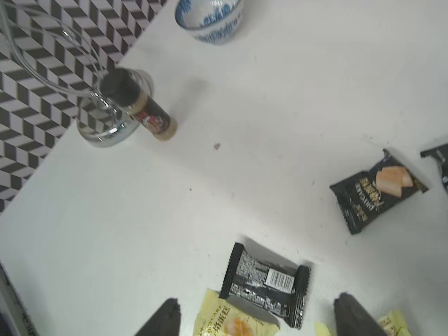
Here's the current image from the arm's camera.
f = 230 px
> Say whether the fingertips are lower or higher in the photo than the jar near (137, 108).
lower
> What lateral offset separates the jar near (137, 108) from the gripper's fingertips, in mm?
left 147 mm
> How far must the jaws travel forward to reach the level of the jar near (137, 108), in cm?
26.4 cm
